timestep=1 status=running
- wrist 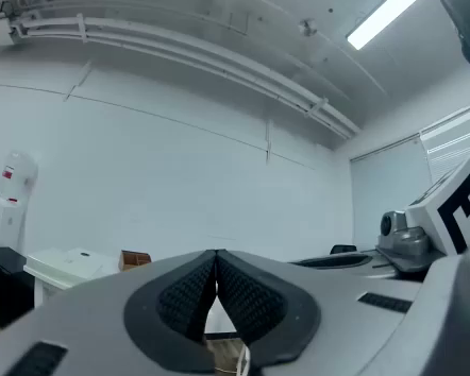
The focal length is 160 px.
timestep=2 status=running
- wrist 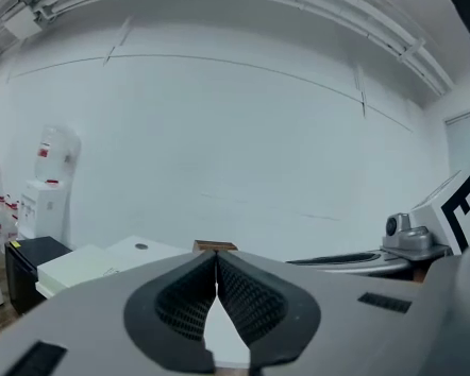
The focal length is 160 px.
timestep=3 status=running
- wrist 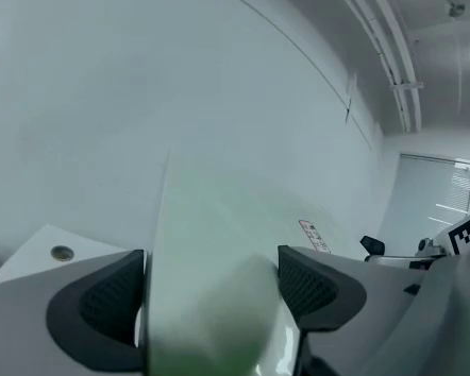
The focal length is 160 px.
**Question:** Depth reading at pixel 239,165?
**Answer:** Approx. 0.85m.

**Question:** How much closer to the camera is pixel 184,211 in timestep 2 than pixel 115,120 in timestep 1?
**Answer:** 0.23m.

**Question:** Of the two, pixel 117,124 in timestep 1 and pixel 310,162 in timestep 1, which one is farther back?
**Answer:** Pixel 310,162 in timestep 1.

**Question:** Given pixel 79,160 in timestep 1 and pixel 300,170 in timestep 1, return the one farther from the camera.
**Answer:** Pixel 300,170 in timestep 1.

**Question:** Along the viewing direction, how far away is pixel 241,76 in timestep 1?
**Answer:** Approx. 1.53m.

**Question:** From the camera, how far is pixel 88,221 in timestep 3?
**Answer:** Approx. 0.54m.

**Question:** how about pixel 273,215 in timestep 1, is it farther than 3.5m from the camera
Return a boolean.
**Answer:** False

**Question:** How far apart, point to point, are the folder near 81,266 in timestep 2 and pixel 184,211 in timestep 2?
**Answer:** Approx. 0.73m.

